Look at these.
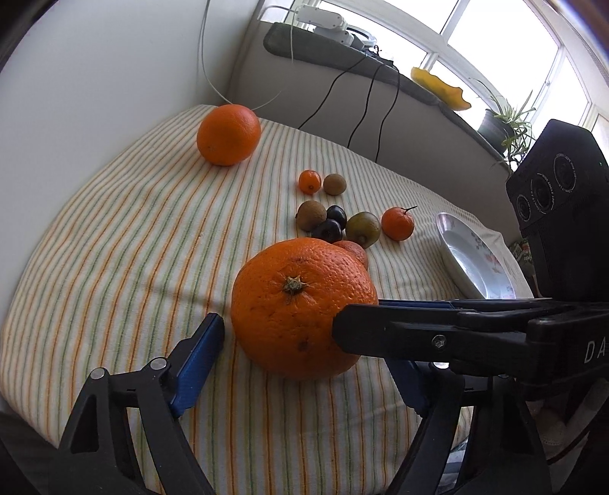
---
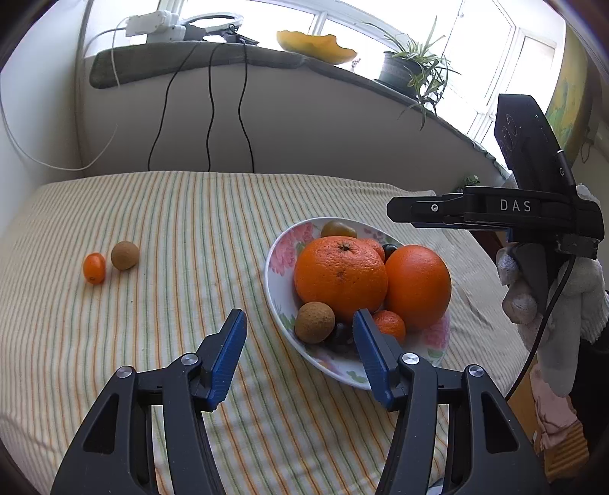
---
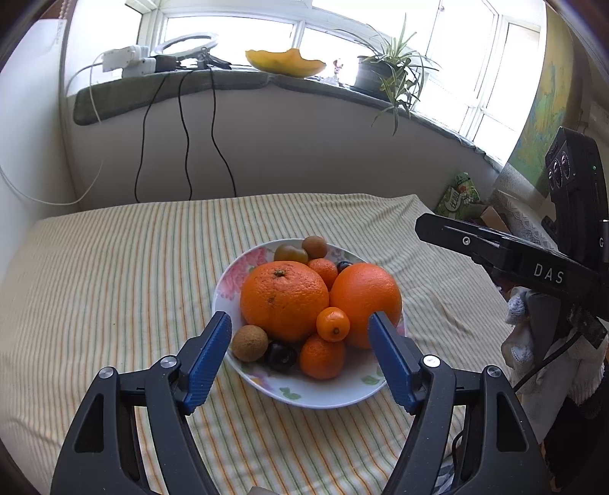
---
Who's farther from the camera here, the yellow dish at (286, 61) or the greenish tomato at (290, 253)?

yellow dish

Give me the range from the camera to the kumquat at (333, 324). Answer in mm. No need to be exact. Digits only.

153

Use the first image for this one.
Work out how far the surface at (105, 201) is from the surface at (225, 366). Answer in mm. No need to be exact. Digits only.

160

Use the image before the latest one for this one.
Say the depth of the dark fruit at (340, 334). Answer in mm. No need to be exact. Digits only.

146

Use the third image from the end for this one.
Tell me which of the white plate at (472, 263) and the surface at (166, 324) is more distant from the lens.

white plate at (472, 263)

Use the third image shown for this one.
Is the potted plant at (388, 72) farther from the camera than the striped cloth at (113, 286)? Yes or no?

Yes.

